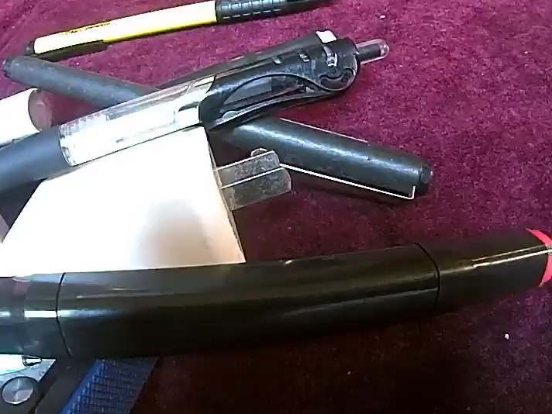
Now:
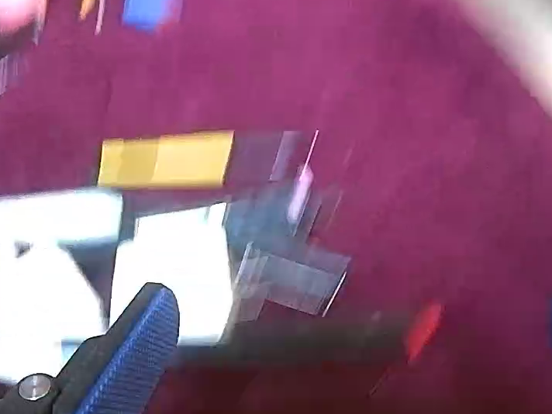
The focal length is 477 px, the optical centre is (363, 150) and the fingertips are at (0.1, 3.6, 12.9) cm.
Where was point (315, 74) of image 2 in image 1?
out of view
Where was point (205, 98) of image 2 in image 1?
out of view
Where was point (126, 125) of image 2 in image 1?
[71, 11]
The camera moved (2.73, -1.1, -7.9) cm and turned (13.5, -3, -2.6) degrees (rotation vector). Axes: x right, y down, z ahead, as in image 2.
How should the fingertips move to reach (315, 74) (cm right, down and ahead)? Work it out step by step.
Same point in image 1: out of view, so can't triangulate
Depth ≈ 35.8 cm
Right of the camera = (x - centre x) * depth / focal length = (315 - 363) * 35.8 / 477 = -3.6 cm
Down from the camera = (y - centre y) * depth / focal length = (74 - 150) * 35.8 / 477 = -5.7 cm
Offset = (right, down, depth) - fingertips = (-3.6, -5.7, 35.8) - (0.1, 3.6, 12.9) = (-3.7, -9.3, 22.9) cm
Between the fingers? no
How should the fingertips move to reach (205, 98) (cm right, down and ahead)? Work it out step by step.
Same point in image 1: out of view, so can't triangulate
Depth ≈ 33.2 cm
Right of the camera ≈ -11.4 cm
Down from the camera ≈ -3.8 cm
Offset = (right, down, depth) - fingertips = (-11.4, -3.8, 33.2) - (0.1, 3.6, 12.9) = (-11.5, -7.4, 20.3) cm
Between the fingers? no
